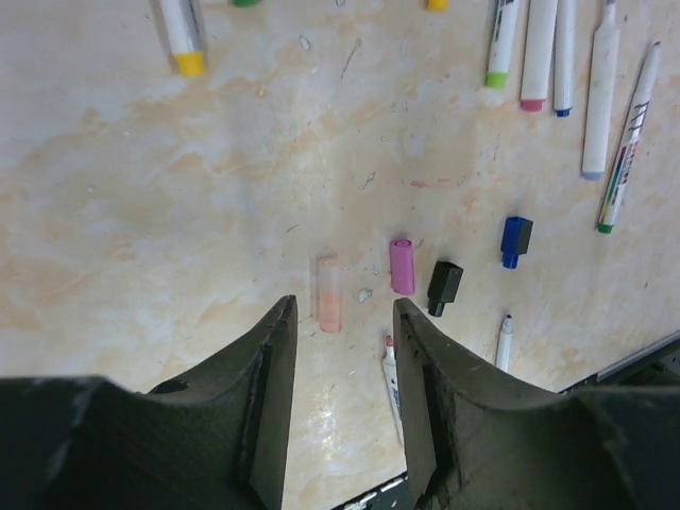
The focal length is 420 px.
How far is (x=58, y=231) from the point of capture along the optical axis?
15.4 centimetres

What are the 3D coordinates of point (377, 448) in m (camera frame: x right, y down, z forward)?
(0.023, 0.135, 0.289)

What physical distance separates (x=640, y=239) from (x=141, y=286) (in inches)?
15.21

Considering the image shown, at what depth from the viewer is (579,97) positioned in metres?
0.258

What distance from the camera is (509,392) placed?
0.069 meters

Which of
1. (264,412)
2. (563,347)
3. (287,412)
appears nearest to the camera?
(264,412)

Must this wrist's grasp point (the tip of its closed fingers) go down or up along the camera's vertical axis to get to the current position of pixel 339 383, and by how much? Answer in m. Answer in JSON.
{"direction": "down", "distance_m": 0.057}

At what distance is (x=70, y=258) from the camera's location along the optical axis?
0.523 ft

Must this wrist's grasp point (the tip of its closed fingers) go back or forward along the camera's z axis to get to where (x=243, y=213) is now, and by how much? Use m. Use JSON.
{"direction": "forward", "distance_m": 0.036}

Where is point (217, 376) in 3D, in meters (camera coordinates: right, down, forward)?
(-0.025, 0.024, 0.081)

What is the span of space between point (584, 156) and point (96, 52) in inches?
11.12

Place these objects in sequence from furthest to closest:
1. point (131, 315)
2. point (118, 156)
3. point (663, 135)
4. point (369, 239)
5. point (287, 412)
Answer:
point (663, 135) → point (369, 239) → point (131, 315) → point (118, 156) → point (287, 412)

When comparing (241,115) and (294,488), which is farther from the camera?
(294,488)

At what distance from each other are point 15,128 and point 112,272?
0.198 ft

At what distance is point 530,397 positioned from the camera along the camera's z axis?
6.5 cm

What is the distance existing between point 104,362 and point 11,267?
0.054 meters

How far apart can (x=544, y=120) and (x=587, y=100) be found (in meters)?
0.039

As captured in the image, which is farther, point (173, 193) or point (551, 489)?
point (173, 193)

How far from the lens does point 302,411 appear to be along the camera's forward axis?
24.4 centimetres

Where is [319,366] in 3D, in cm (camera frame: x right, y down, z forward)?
(-1.5, 6.3, 23.7)

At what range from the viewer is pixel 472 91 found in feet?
0.719

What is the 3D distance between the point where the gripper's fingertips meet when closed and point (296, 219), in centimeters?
6.6

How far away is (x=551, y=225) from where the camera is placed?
29.1 cm

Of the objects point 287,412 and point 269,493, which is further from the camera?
point 287,412

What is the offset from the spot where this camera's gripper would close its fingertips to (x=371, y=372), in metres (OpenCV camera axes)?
(0.015, 0.054, 0.110)

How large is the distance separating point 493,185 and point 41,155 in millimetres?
224

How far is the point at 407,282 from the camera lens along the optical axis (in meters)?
0.233
